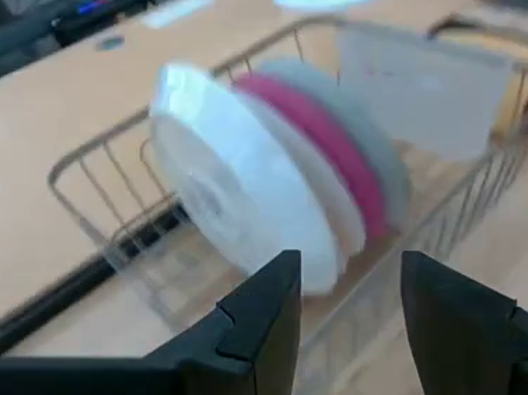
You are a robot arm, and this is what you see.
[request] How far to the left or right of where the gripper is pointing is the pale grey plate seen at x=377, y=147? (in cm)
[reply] 4.4 centimetres to the right
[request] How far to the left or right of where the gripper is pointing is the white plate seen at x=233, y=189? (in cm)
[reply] 6.5 centimetres to the left
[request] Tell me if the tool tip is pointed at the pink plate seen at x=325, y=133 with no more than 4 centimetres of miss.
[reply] yes
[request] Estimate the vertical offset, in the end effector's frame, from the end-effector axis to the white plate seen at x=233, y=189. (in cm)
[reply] 5.4 centimetres down
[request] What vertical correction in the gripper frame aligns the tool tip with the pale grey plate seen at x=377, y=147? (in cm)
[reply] 3.5 centimetres down
